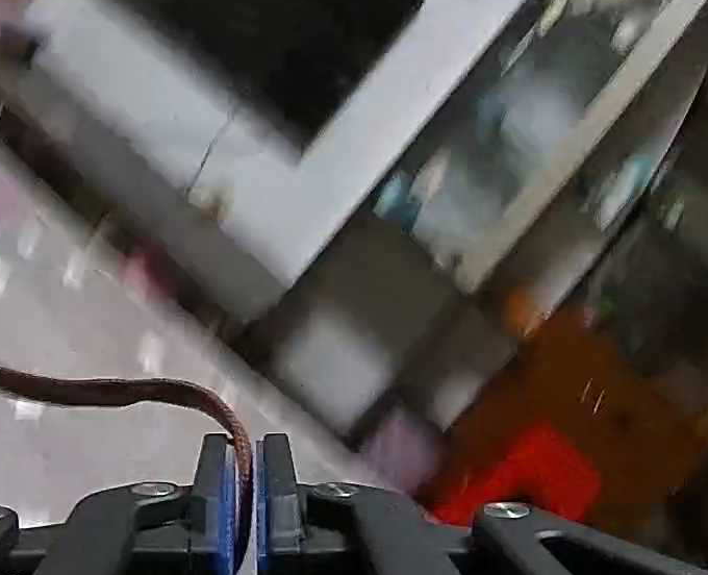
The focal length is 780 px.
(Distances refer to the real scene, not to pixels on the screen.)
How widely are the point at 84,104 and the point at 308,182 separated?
751 mm

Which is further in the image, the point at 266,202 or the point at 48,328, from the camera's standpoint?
the point at 266,202

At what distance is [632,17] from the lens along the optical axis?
1.936 m

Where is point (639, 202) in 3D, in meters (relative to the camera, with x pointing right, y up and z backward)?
(0.845, 0.240, -2.162)

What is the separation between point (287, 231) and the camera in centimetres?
247.3

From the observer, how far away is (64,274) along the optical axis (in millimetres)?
471

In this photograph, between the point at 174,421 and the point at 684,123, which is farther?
the point at 684,123

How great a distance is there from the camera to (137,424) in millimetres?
402

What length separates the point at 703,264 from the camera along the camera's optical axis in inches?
95.58

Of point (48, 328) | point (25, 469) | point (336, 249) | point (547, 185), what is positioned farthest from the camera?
point (336, 249)

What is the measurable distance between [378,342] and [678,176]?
44.34 inches

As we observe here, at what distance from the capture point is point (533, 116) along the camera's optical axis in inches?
81.48

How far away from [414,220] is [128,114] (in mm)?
1045

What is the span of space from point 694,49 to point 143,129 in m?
1.746

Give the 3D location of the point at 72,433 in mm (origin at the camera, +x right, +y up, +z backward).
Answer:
(-134, -72, -351)

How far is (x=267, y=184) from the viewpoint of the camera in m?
2.451

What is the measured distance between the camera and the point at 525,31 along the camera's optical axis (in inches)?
75.58

